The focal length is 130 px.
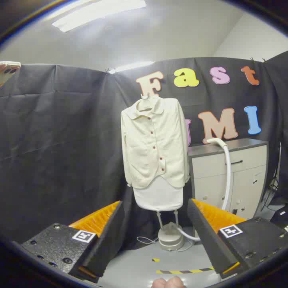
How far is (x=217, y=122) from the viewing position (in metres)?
0.998

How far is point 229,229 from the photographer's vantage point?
58 millimetres

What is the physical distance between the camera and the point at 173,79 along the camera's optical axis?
3.465 feet

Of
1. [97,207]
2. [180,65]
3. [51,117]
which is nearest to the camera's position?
[51,117]

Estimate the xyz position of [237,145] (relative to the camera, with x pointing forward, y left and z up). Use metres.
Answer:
(0.662, -0.577, -0.007)

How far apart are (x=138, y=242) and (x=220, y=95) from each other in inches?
75.58

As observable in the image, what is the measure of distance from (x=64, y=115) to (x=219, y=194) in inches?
45.73

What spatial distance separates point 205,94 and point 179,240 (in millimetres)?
1519

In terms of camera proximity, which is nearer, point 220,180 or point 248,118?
point 220,180

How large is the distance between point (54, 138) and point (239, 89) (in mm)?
1547

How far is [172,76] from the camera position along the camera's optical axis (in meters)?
1.054

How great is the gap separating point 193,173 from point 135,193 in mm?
426

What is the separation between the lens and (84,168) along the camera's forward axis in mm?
809

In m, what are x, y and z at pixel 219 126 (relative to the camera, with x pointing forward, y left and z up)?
(0.999, -0.646, 0.182)

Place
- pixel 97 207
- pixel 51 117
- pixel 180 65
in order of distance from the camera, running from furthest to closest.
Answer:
pixel 180 65 > pixel 97 207 > pixel 51 117

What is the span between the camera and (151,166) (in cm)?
80.2

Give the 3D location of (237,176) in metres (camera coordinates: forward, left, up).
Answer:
(0.624, -0.558, -0.223)

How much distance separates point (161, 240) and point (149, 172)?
0.798 m

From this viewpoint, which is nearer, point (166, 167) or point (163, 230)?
point (166, 167)

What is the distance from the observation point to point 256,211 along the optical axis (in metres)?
0.604

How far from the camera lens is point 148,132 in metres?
0.808

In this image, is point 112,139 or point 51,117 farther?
point 112,139

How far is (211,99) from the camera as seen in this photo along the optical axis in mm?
989
